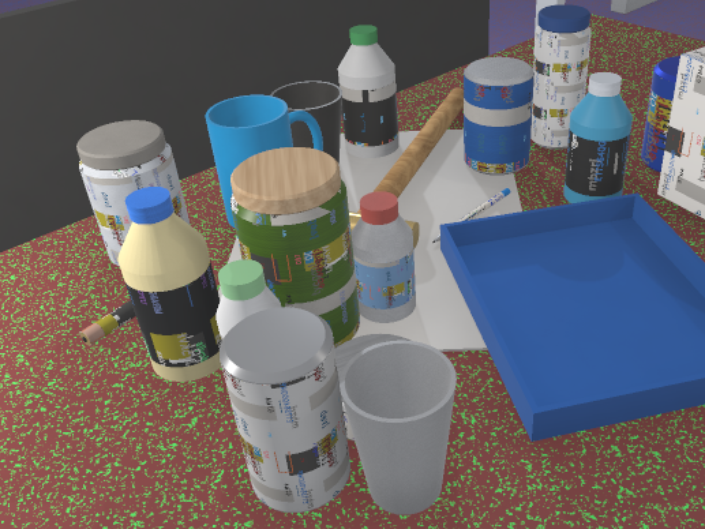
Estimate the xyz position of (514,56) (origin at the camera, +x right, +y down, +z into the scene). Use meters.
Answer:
(0.243, -0.312, 1.118)

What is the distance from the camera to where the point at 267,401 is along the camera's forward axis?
0.429 meters

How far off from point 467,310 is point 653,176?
0.311 metres

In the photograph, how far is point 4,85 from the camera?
3.137 feet

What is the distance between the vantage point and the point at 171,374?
0.596 meters

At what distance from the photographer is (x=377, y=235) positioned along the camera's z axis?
592 mm

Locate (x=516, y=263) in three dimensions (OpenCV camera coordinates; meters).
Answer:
(0.149, -0.001, 0.681)

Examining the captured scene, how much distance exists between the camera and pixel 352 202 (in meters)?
0.801

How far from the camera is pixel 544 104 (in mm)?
836

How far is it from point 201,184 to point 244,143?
0.171 meters

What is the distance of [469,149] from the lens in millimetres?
822

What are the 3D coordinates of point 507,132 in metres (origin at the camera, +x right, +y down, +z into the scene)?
(0.164, -0.139, 0.789)

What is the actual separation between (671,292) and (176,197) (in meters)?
0.452

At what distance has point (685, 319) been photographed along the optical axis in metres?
0.597

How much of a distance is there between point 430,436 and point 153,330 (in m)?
0.242

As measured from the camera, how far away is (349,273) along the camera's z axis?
583mm

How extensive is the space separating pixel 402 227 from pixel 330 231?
0.259 feet

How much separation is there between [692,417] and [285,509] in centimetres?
28.9
